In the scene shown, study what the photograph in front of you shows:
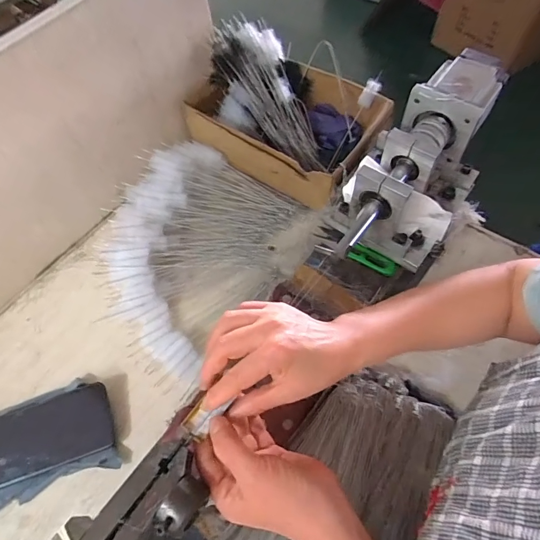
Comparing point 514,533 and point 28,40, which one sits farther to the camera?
point 28,40

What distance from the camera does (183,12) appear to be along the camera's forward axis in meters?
0.594

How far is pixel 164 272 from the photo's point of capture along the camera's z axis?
0.565 meters

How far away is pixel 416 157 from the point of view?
464mm

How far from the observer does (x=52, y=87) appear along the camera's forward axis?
47.4 centimetres

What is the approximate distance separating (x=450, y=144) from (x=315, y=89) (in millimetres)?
267

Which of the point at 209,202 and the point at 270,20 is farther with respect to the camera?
the point at 270,20

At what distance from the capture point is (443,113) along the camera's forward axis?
0.490 meters

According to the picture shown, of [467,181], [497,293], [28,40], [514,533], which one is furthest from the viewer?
[467,181]

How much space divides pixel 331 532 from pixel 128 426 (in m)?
0.301

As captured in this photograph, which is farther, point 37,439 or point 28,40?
point 37,439

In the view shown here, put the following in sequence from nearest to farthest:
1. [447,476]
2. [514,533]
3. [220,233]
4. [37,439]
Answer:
[514,533] < [447,476] < [37,439] < [220,233]

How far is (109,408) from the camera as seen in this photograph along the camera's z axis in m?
0.505

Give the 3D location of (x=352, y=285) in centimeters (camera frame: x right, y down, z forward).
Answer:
(10.6, 2.0, 52.6)

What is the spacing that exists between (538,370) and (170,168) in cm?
52.0

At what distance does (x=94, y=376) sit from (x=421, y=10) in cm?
234.3

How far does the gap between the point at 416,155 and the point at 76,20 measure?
0.412 meters

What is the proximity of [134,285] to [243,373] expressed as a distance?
0.892 feet

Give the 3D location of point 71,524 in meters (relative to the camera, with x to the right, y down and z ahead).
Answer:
(-0.149, 0.190, 0.307)

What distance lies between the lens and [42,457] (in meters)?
0.469

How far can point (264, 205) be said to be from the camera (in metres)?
0.631

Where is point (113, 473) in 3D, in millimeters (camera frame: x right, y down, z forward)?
(-177, 231, 464)

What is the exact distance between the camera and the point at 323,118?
669 millimetres
